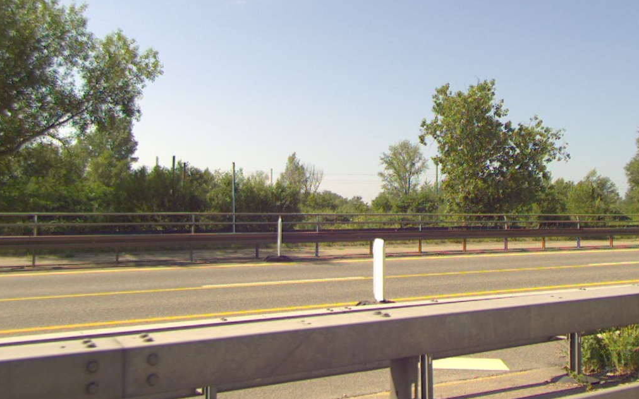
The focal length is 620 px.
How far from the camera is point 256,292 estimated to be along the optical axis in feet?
39.5

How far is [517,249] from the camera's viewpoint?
21998mm

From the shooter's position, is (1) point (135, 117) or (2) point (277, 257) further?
(1) point (135, 117)

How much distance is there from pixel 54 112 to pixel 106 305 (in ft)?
47.1

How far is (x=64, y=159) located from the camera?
2496 centimetres

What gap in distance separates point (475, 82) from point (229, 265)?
19.2 m

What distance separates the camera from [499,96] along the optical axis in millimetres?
30980

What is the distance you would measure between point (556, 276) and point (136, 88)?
16162mm

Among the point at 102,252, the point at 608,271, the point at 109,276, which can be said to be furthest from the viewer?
the point at 102,252

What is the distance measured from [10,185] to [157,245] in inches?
319

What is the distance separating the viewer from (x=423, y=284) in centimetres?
1347

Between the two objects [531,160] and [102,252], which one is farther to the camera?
[531,160]

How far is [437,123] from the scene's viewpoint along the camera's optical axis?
1261 inches

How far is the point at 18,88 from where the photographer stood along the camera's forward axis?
2028cm

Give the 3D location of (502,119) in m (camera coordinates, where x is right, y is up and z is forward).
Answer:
(9.17, 3.83, 30.73)

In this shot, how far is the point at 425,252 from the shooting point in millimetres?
20591

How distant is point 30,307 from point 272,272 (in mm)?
5875

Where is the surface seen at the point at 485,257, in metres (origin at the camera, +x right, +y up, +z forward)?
(5.21, -1.75, 19.36)

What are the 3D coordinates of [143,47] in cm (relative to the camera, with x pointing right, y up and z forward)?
(-698, 582, 2497)

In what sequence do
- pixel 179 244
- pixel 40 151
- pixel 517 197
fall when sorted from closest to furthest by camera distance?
pixel 179 244, pixel 40 151, pixel 517 197

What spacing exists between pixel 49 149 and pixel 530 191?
22396 millimetres

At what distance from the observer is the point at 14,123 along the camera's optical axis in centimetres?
2619
